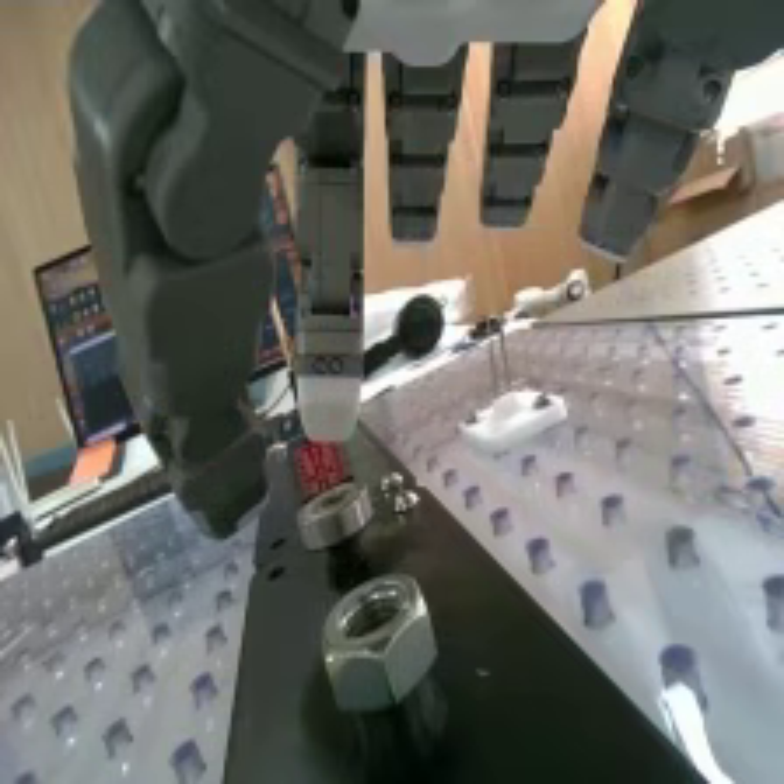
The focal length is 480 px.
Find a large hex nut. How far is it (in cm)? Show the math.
Position in the image: (379, 642)
Edge pixels: (327, 657), (432, 631)
Size in pixels = √((432 - 327)² + (657 - 631)²) = 108 px
Physical size ≈ 1.8 cm
Distance = focal length · physical size / size in pixels = 480 · 1.8 / 108 = 8.0 cm
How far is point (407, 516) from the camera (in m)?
0.165
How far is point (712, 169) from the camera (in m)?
2.712
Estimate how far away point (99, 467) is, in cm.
93.5
